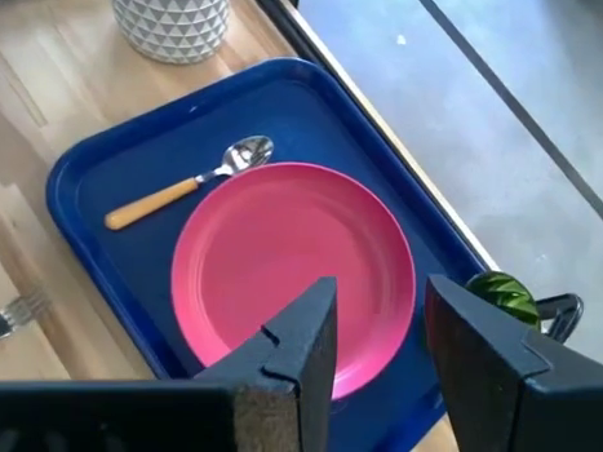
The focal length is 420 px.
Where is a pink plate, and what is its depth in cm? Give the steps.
Pixel: (291, 226)
Edge pixels: (177, 243), (413, 305)
Apparent span = sqrt((413 - 177)^2 + (305 - 243)^2) = 244 px
Real span ≈ 25.0 cm
Distance from the camera = focal length * real span / apparent span = 420 * 25.0 / 244 = 43.0 cm
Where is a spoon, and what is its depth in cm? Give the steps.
Pixel: (248, 154)
Edge pixels: (105, 218), (271, 143)
Apparent span = sqrt((271 - 105)^2 + (218 - 143)^2) = 182 px
Real span ≈ 19.2 cm
Distance from the camera = focal length * real span / apparent span = 420 * 19.2 / 182 = 44.3 cm
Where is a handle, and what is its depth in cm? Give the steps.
Pixel: (155, 200)
Edge pixels: (105, 225), (195, 180)
Apparent span = sqrt((195 - 105)^2 + (225 - 180)^2) = 101 px
Real span ≈ 10.0 cm
Distance from the camera = focal length * real span / apparent span = 420 * 10.0 / 101 = 41.6 cm
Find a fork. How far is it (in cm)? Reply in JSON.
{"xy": [18, 314], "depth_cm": 38.3}
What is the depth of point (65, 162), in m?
0.419
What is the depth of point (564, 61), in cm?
211.0
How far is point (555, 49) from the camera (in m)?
2.121
